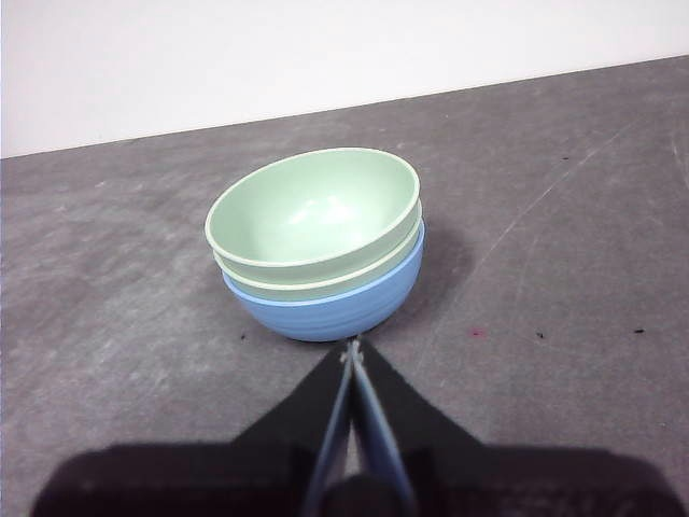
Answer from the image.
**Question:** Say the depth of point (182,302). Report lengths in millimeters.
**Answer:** About 394 millimeters from the camera.

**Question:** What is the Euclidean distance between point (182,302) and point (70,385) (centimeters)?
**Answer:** The distance is about 9.6 centimeters.

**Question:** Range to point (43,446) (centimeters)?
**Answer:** About 29.1 centimeters from the camera.

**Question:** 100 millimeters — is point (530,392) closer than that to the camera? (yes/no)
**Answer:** no

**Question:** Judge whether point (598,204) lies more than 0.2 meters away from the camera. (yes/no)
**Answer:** yes

